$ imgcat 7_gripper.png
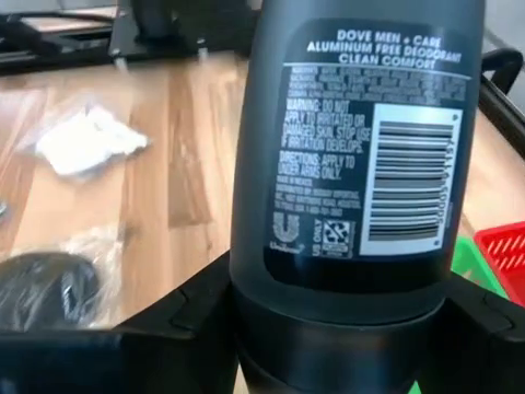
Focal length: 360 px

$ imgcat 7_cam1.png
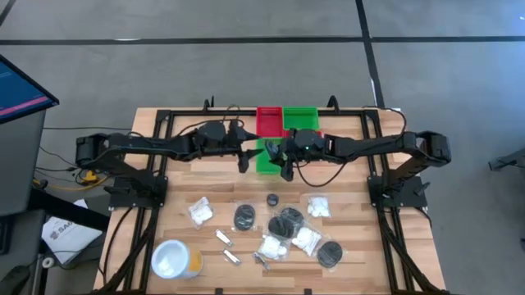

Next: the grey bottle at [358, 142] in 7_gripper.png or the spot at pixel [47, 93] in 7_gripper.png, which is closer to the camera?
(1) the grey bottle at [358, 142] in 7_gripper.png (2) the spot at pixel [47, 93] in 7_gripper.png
1
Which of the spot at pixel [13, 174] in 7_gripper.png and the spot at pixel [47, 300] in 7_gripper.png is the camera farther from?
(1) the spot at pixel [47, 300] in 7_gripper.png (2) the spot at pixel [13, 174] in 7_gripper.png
2
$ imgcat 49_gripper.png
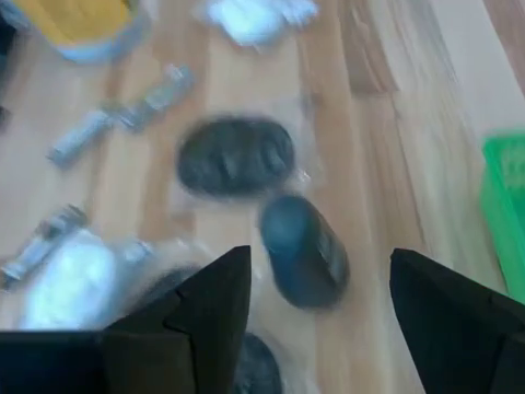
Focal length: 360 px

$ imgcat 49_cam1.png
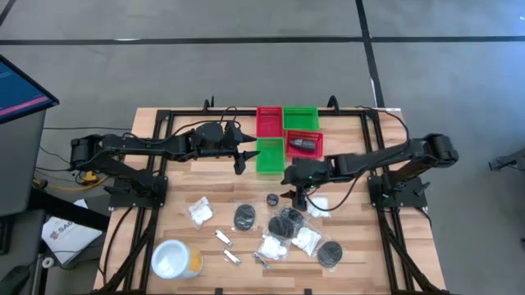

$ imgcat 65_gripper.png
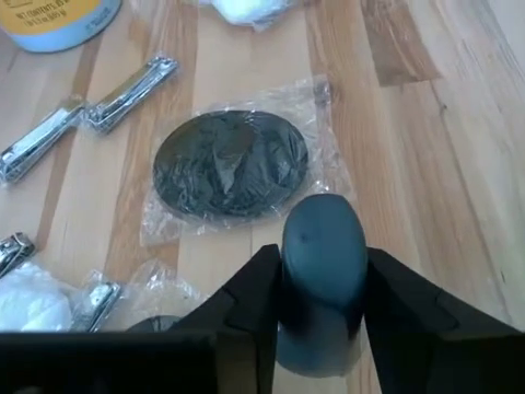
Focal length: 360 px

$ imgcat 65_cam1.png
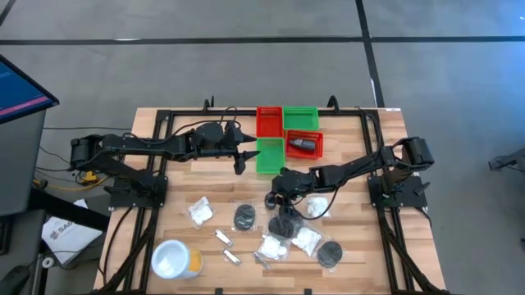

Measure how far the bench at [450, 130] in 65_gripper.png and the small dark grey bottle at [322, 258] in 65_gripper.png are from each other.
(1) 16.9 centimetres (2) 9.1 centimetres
1
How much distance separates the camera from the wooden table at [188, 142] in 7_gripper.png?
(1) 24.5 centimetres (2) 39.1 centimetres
2
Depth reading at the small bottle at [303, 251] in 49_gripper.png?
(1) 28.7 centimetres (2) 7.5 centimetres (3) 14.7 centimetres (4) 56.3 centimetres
3
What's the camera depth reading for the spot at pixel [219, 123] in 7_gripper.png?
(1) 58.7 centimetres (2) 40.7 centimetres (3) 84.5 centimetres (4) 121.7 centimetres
2
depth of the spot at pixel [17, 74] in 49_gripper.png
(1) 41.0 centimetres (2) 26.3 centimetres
1
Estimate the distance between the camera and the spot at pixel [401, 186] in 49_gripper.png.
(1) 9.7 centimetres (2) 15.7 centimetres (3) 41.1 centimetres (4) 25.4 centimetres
4
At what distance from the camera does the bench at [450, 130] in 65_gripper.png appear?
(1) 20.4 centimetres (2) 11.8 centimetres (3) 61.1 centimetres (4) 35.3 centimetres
1
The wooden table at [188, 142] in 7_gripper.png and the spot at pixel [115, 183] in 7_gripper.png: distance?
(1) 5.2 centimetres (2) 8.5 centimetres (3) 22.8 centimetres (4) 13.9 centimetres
2
